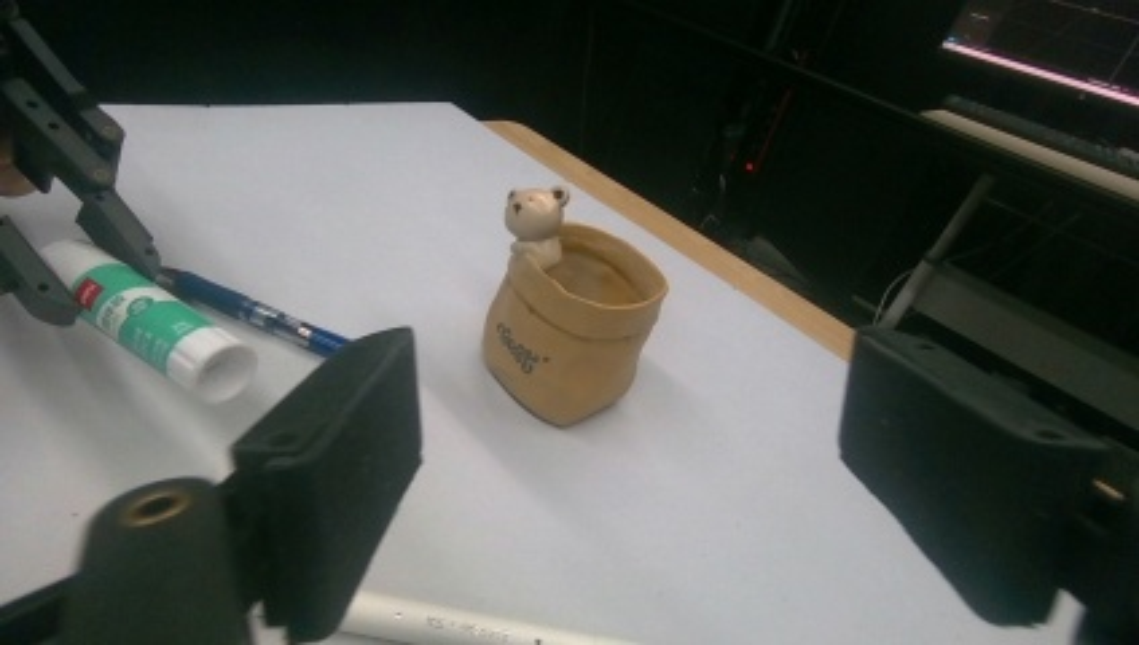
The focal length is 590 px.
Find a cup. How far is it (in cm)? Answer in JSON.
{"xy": [576, 334], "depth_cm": 26.1}
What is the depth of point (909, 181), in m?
1.559
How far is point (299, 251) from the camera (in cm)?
36.1
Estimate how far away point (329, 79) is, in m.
1.114
